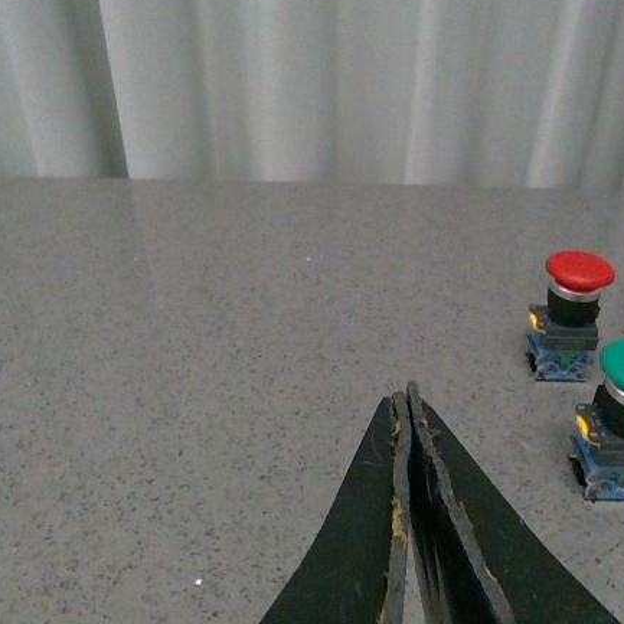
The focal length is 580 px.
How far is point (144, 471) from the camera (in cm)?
29.3
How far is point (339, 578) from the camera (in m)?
0.061
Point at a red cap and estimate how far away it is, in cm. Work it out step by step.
Position in the image: (580, 271)
Edges: (546, 270), (613, 270)
Span in pixels = 613 - 546 = 67 px
Physical span: about 3.6 cm
Depth = focal length * physical span / span in pixels = 580 * 3.6 / 67 = 31.2 cm
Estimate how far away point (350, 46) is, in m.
0.599
